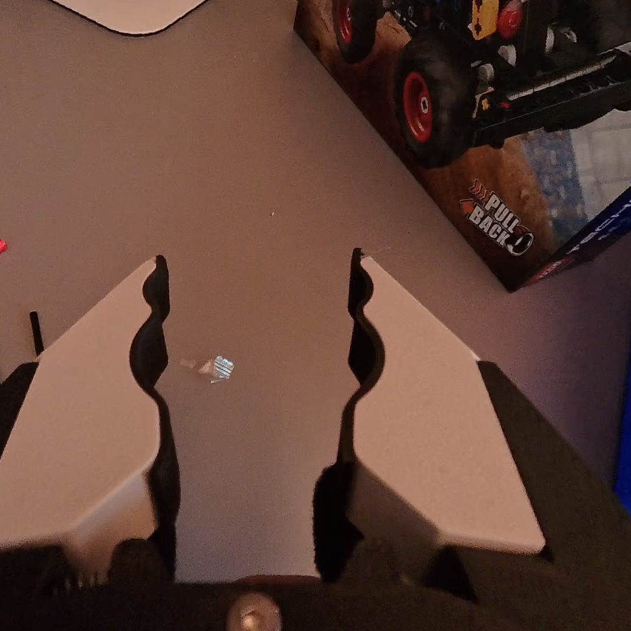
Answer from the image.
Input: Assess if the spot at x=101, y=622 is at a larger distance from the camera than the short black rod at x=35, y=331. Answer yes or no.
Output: no
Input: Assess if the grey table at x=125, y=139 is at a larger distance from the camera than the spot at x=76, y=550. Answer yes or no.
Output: yes
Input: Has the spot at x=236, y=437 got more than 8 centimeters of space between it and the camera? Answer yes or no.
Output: yes
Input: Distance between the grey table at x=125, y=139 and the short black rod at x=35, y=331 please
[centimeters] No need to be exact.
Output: 13 centimeters
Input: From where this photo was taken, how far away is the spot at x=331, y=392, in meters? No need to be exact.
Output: 0.22 meters
